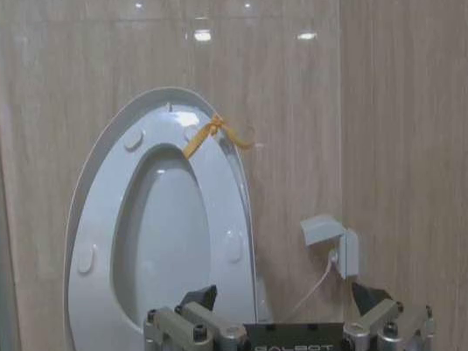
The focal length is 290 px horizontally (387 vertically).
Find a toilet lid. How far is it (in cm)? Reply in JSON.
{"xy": [160, 230], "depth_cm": 62.6}
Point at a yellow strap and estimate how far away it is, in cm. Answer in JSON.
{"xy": [216, 123], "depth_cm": 60.4}
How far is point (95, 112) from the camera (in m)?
0.870
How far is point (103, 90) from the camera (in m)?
0.861
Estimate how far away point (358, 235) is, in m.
0.811
